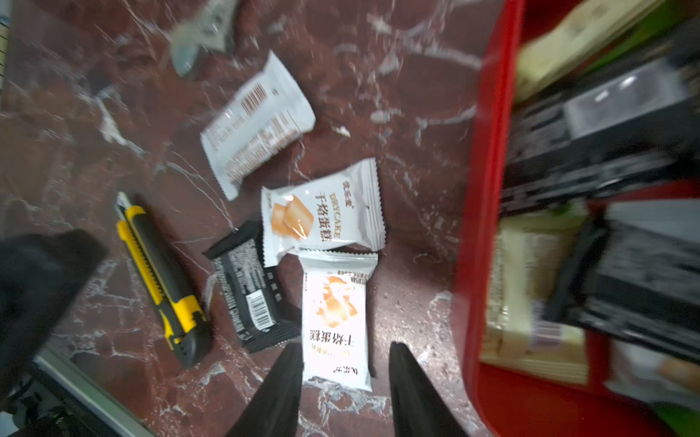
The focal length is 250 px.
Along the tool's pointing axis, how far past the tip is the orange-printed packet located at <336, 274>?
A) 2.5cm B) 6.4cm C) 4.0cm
B)
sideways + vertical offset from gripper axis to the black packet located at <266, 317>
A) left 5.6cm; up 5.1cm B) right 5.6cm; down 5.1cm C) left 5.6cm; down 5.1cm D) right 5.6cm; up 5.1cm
C)
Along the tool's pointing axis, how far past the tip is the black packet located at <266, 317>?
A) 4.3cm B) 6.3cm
B)
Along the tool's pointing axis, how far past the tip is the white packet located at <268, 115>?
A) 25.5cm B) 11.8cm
B)
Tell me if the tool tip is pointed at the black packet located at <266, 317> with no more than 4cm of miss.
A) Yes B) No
B)
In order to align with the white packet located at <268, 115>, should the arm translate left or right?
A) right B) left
B)
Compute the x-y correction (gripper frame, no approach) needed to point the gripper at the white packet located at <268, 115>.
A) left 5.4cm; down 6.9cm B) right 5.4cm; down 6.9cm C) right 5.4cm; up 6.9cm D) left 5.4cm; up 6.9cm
D)
